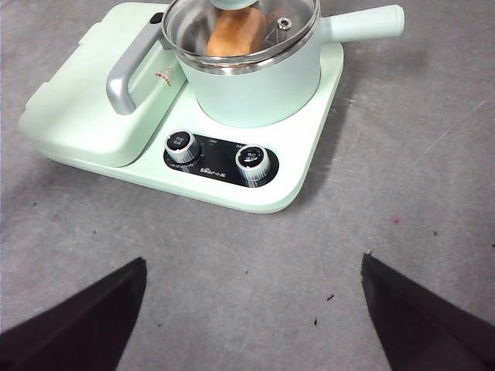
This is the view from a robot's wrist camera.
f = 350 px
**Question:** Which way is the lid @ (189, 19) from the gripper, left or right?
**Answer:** left

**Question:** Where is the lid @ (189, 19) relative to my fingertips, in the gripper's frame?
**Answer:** left: 68 millimetres, up: 101 millimetres, forward: 305 millimetres

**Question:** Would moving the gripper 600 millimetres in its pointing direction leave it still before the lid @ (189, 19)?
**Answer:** no

